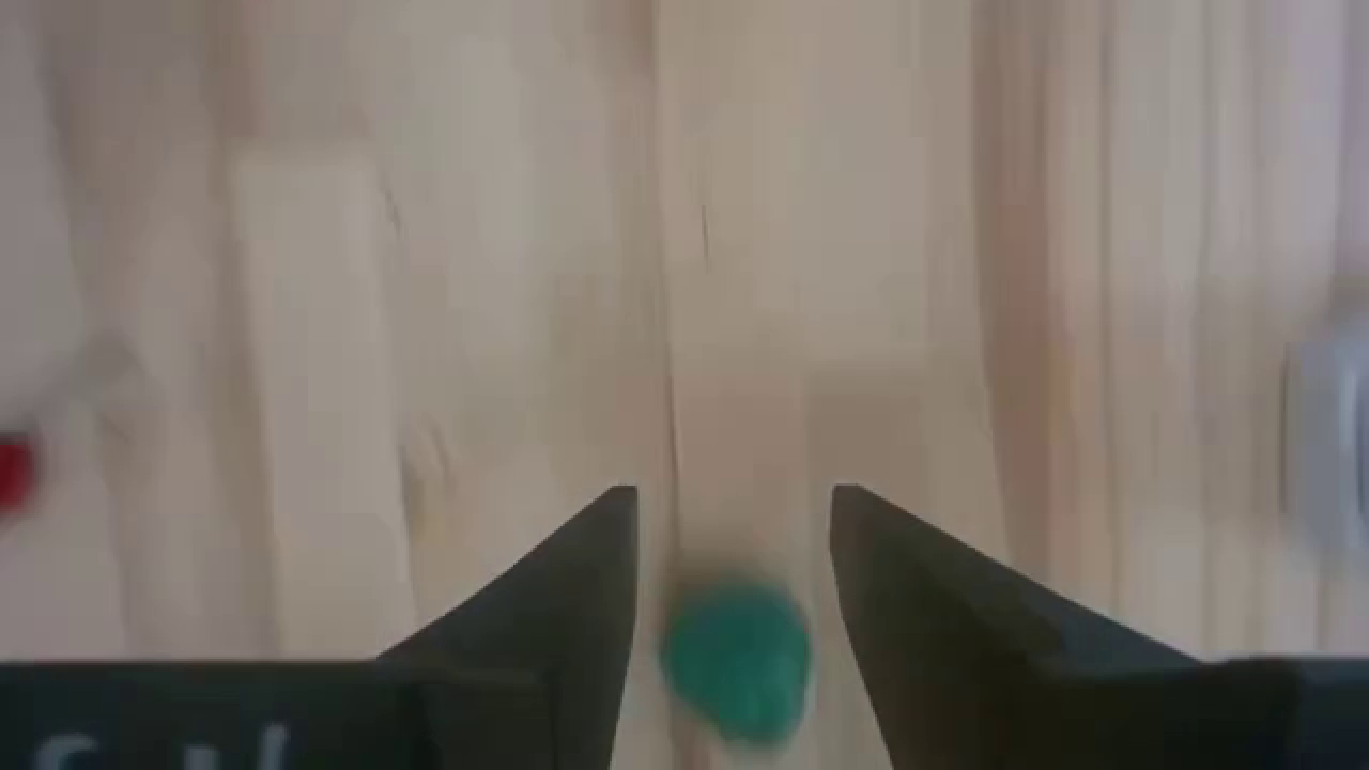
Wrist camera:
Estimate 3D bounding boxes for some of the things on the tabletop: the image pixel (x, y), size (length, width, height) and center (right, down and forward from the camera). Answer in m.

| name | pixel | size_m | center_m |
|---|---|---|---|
| green round object | [739, 655] | [0.050, 0.043, 0.044] | [0.018, 0.085, 0.232] |

